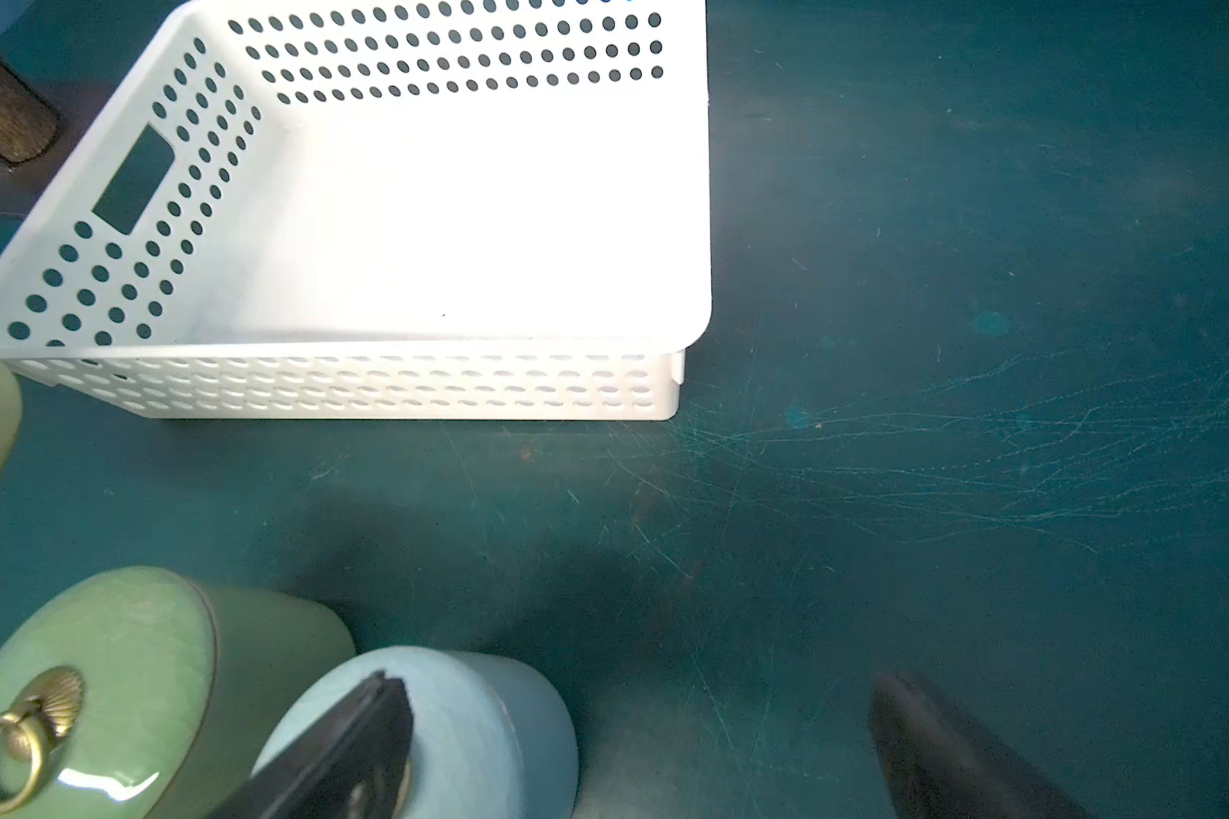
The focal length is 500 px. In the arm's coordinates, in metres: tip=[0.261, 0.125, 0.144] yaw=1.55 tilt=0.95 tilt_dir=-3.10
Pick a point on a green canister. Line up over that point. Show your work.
Green canister: pixel (124, 708)
Where the gripper would land: (661, 715)
Error right in the picture ≈ -0.158 m
Error up in the picture ≈ 0.000 m
Picture right, in the arm's axes = (cos(yaw), sin(yaw)) = (cos(1.55), sin(1.55)) = (0.021, 1.000)
Picture up, in the arm's axes = (-sin(yaw), cos(yaw)) = (-1.000, 0.021)
Move = error right * picture right + error up * picture up = -0.158 * (0.021, 1.000) + 0.000 * (-1.000, 0.021) = (-0.003, -0.158) m
Goal = tip + move = (0.261, 0.125) + (-0.003, -0.158) = (0.258, -0.033) m
Distance to move = sqrt((-0.003)^2 + (-0.158)^2) = 0.158 m
Lined up already (within 0.02 m)? 0.158 >= 0.02, so no
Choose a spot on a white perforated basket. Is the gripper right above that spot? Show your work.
White perforated basket: pixel (364, 210)
Where the gripper would land: (661, 715)
Error right in the picture ≈ -0.203 m
Error up in the picture ≈ 0.292 m
Picture right, in the arm's axes = (cos(yaw), sin(yaw)) = (cos(1.55), sin(1.55)) = (0.021, 1.000)
Picture up, in the arm's axes = (-sin(yaw), cos(yaw)) = (-1.000, 0.021)
Move = error right * picture right + error up * picture up = -0.203 * (0.021, 1.000) + 0.292 * (-1.000, 0.021) = (-0.296, -0.197) m
Goal = tip + move = (0.261, 0.125) + (-0.296, -0.197) = (-0.035, -0.072) m
Distance to move = sqrt((-0.296)^2 + (-0.197)^2) = 0.356 m
Lined up (within 0.02 m)? 0.356 >= 0.02, so no
